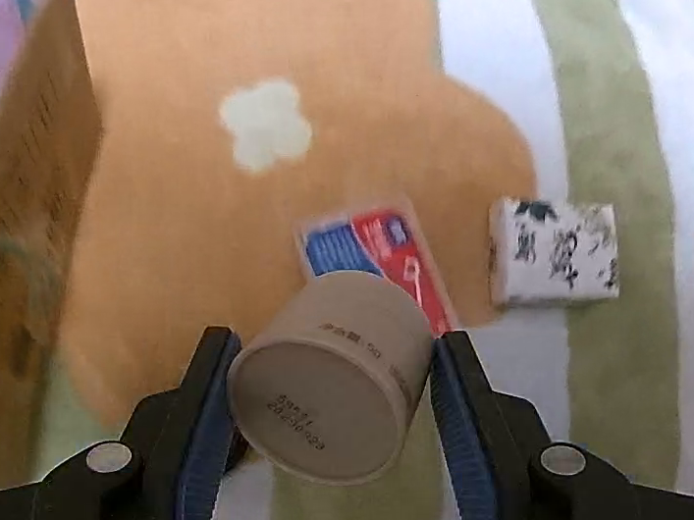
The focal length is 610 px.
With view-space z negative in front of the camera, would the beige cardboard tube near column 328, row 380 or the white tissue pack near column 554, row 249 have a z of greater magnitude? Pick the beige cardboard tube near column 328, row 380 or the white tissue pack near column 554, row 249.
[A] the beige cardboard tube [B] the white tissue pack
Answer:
B
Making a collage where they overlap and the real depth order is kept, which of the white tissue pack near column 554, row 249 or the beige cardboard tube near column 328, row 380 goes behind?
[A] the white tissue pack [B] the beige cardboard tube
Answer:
A
